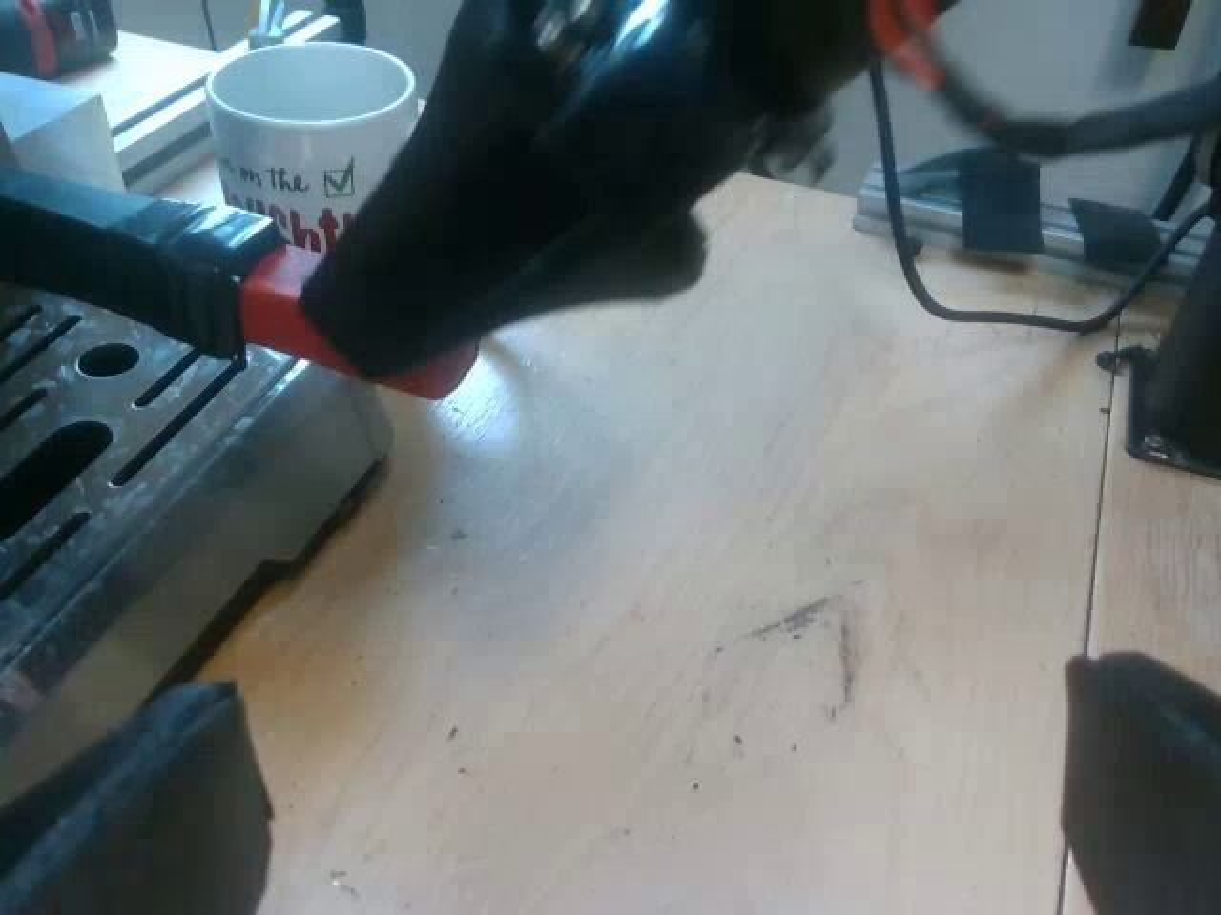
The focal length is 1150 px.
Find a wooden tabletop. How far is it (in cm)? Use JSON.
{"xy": [764, 534], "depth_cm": 42.0}
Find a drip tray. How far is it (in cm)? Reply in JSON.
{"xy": [115, 458], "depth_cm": 34.5}
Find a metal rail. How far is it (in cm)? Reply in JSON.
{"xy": [935, 214], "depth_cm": 58.0}
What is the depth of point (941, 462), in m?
0.458
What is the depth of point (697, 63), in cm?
19.1
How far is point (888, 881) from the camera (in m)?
0.318
